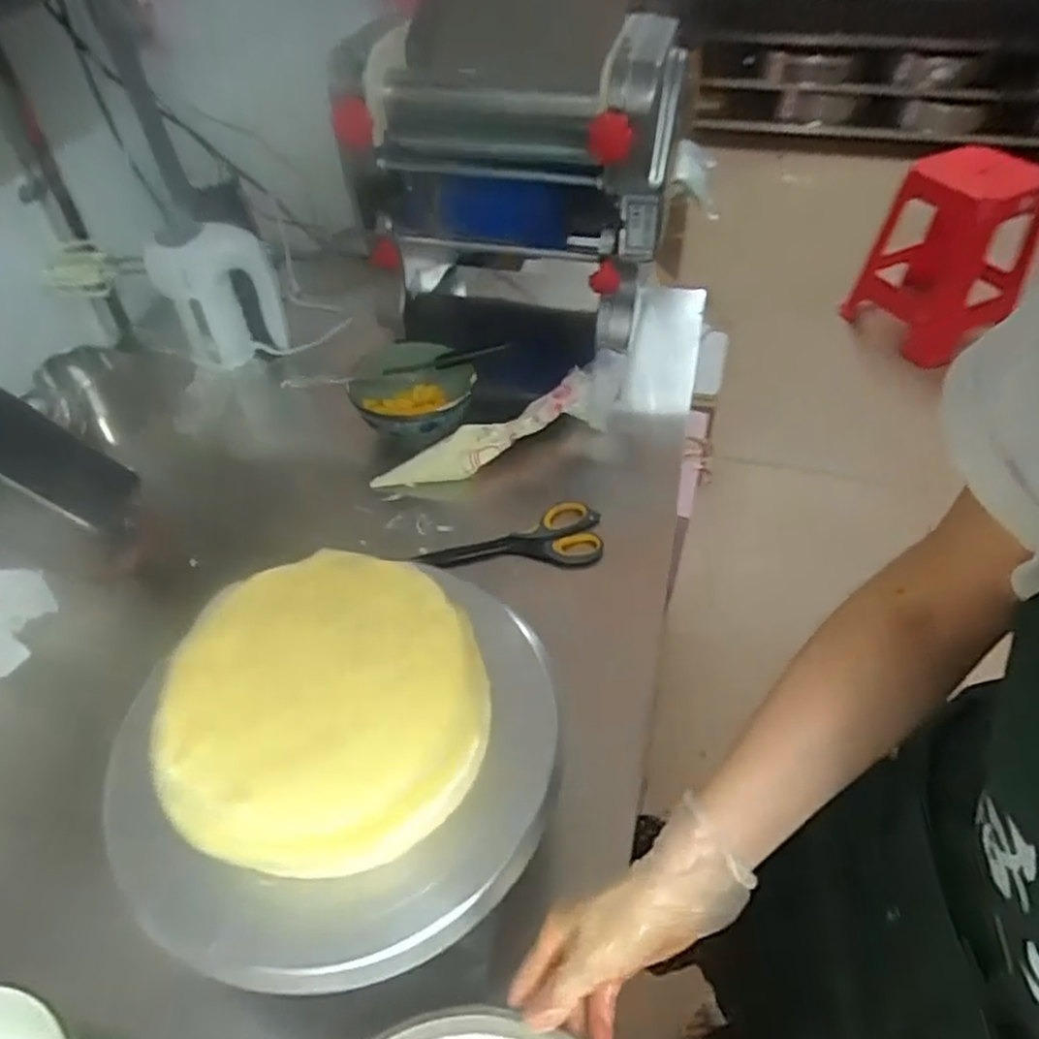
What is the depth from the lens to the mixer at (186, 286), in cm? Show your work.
Edge pixels: (52, 286), (269, 256)
Physical size parallel to the image plane ≈ 28.5 cm
Size in pixels = sqrt((269 - 52)^2 + (286 - 256)^2) = 219 px
Focal length ≈ 740 px
Depth = focal length * physical size / size in pixels = 740 * 28.5 / 219 = 96.3 cm
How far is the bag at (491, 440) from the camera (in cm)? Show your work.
Edge pixels: (372, 489), (624, 359)
Physical size parallel to the image plane ≈ 32.8 cm
Size in pixels = sqrt((624 - 372)^2 + (489 - 359)^2) = 284 px
Depth = focal length * physical size / size in pixels = 740 * 32.8 / 284 = 85.5 cm
